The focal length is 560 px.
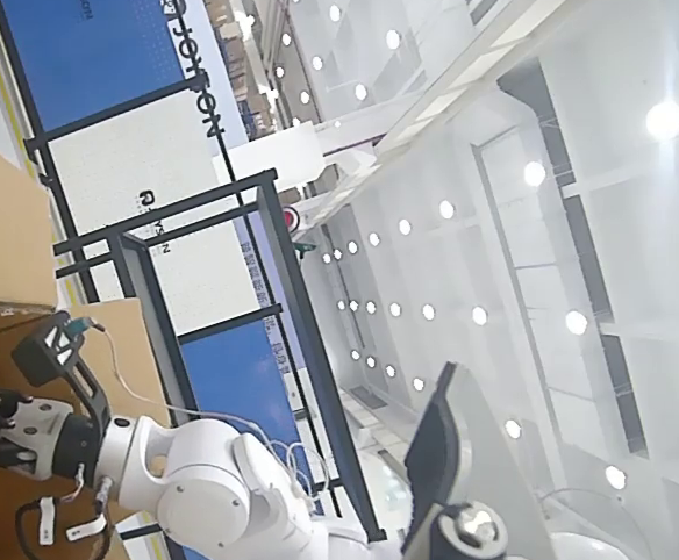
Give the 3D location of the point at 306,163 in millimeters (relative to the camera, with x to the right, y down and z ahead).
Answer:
(-322, -1116, 5627)

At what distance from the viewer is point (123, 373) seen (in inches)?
18.88

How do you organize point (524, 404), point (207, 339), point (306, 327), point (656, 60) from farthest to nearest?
1. point (524, 404)
2. point (656, 60)
3. point (207, 339)
4. point (306, 327)

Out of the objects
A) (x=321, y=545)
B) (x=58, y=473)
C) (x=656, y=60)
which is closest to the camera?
(x=58, y=473)

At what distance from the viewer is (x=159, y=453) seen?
0.435m

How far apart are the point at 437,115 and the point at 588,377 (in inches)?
110.65

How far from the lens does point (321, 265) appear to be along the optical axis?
7051 millimetres

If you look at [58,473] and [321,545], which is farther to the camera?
[321,545]

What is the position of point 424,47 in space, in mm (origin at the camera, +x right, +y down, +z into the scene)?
(718, -2058, 5574)

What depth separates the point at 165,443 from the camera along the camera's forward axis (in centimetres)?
44.4

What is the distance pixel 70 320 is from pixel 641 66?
5.331 meters

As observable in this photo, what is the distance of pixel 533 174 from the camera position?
5686 millimetres

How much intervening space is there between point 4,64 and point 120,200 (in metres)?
1.099

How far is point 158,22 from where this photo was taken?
3209mm

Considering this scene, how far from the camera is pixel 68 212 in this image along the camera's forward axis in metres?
3.070

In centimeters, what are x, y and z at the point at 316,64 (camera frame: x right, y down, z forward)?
(-26.3, -235.7, 655.1)

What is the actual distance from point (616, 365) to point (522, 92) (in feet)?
8.280

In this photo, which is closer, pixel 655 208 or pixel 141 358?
pixel 141 358

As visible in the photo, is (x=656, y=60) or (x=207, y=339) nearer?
(x=207, y=339)

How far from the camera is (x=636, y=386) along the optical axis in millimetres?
5329

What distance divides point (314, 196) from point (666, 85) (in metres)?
3.331

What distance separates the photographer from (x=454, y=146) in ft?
20.519

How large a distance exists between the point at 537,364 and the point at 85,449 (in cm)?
605.2
